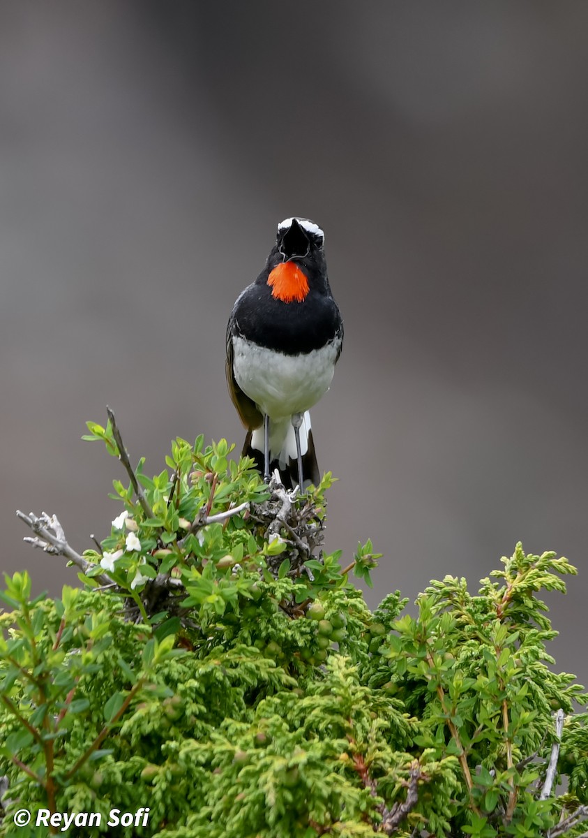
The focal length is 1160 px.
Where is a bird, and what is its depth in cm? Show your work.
Position in the image: (284, 352)
Opposite edges: (284, 485), (294, 216)
Apparent size = sqrt((294 - 284)^2 + (485 - 216)^2) = 269 px
Physical size ≈ 13.5 cm
Depth = focal length * physical size / apparent size = 1160 * 13.5 / 269 = 58.2 cm
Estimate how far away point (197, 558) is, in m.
0.38
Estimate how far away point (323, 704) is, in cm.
36.6
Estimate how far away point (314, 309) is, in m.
0.57
